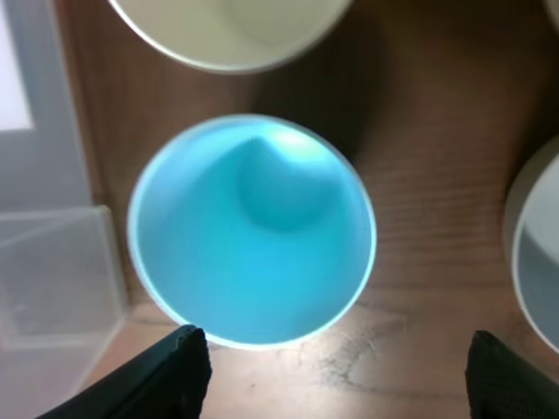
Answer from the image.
remaining stroke from the gripper tips to the blue cup: 4.4in.
end effector lateral offset to the blue cup: Left 1.6in.
